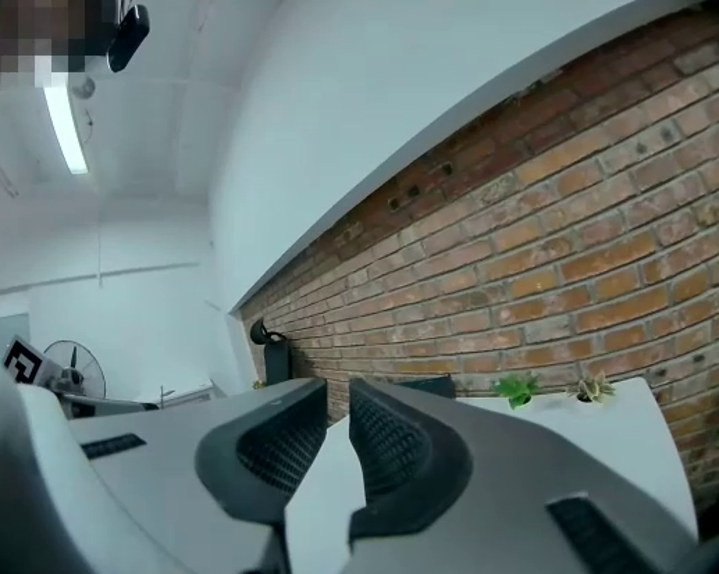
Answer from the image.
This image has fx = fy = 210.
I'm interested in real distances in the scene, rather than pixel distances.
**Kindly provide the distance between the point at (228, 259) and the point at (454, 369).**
Roughly 2.112 m

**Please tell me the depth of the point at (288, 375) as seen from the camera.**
Roughly 1.126 m

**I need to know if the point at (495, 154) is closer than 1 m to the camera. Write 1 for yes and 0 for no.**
1

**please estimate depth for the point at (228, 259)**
Roughly 1.871 m

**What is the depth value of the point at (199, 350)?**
Roughly 2.126 m

